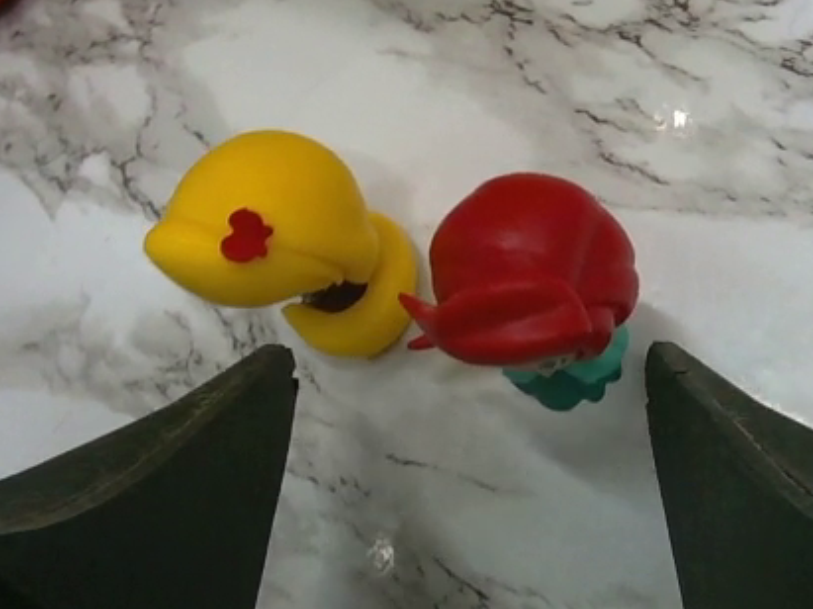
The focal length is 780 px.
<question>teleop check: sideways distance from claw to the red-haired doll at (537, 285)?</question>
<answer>1.1 centimetres to the right.</answer>
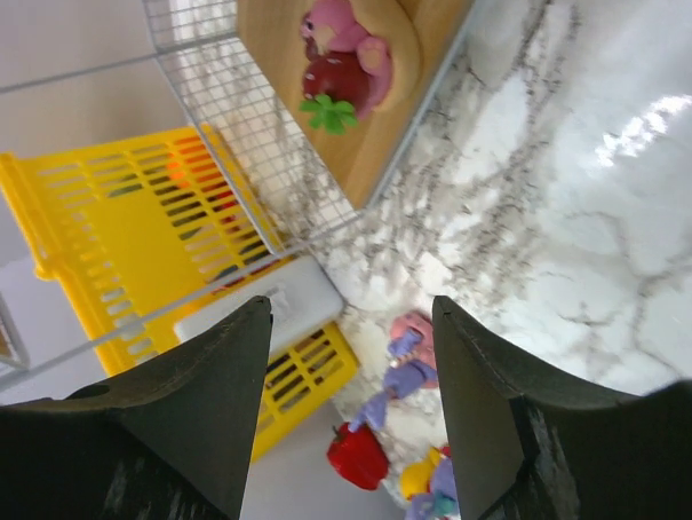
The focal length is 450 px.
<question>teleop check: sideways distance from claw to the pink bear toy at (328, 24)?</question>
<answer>1.1 centimetres to the left.</answer>
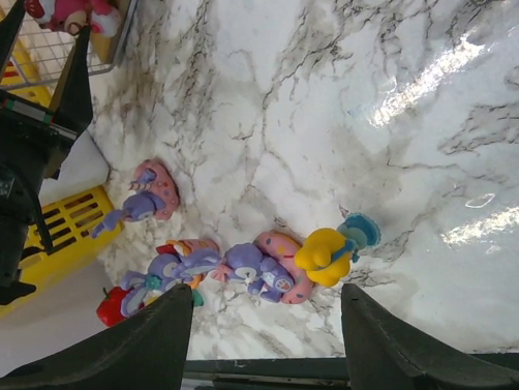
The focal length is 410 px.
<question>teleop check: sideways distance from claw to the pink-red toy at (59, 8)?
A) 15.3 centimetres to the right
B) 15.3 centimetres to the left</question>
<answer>B) 15.3 centimetres to the left</answer>
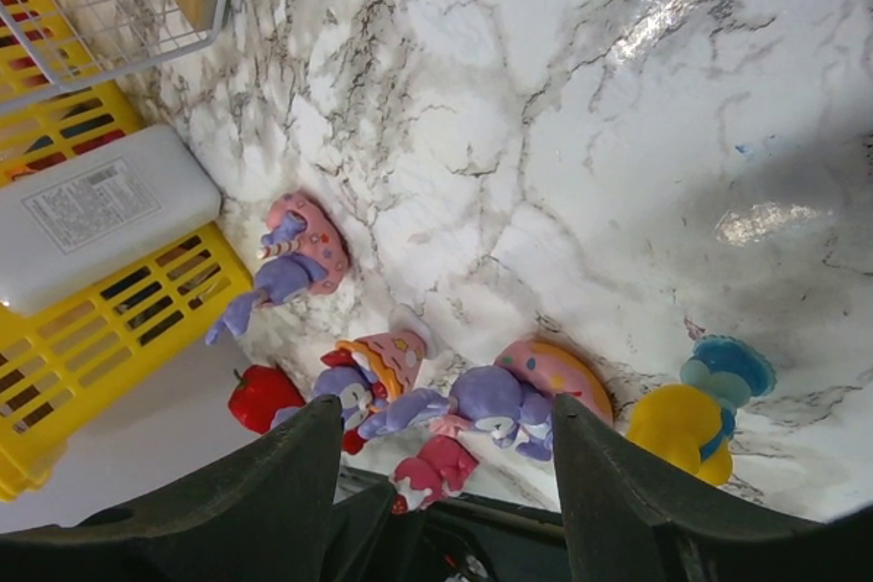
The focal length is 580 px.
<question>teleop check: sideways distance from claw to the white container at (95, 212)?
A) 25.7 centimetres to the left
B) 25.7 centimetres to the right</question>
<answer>A) 25.7 centimetres to the left</answer>
